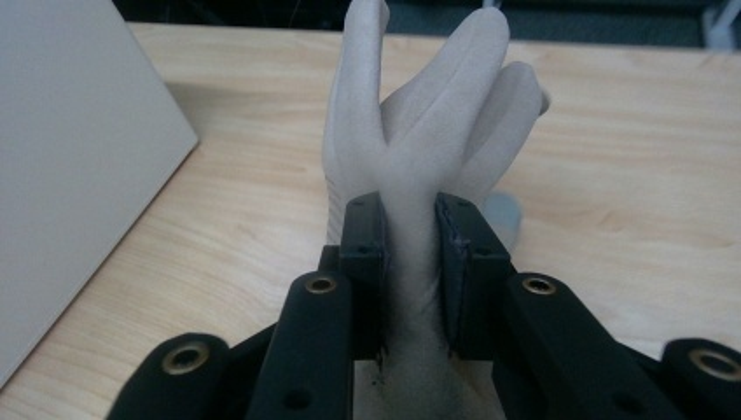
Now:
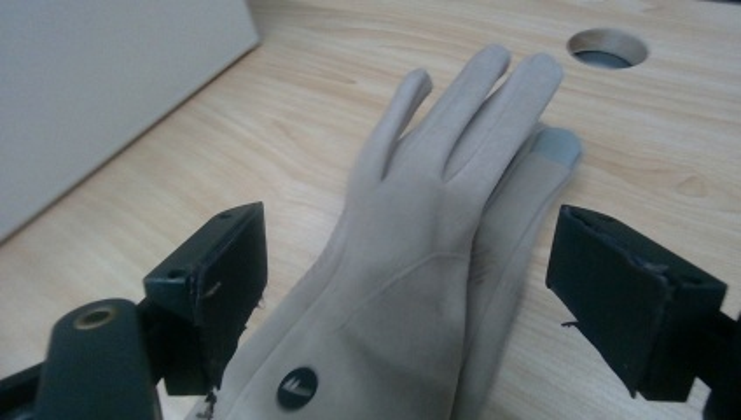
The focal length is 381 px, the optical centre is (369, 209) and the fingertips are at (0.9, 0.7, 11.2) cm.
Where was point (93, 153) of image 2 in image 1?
[55, 301]
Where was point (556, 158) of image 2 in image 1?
[503, 223]
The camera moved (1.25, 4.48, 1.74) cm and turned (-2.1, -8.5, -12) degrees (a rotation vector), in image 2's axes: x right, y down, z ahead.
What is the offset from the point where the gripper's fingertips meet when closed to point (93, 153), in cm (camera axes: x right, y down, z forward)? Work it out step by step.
Same point in image 1: (55, 301)
Lens distortion: small
Corrected for the turn = (55, 301) rotated by (2.1, 8.5, 12) degrees = (132, 223)
Parallax in y = 223 - 153 = 70 px
Pixels from centre = 223 - 209 = 14 px
Depth = (focal length * move down - pixels from centre * move ahead) / parallax = (381 * 4.48 - 14 * 1.74) / 70 = (1706.88 - 24.36) / 70 = 1682.52 / 70 = 24.0 cm
Right of the camera ≈ -17.6 cm
Down from the camera ≈ -3.6 cm
Offset = (right, down, depth) - fingertips = (-17.6, -3.6, 24.0) - (0.9, 0.7, 11.2) = (-18.5, -4.3, 12.8) cm
Would closing now pinch that exact spot? no
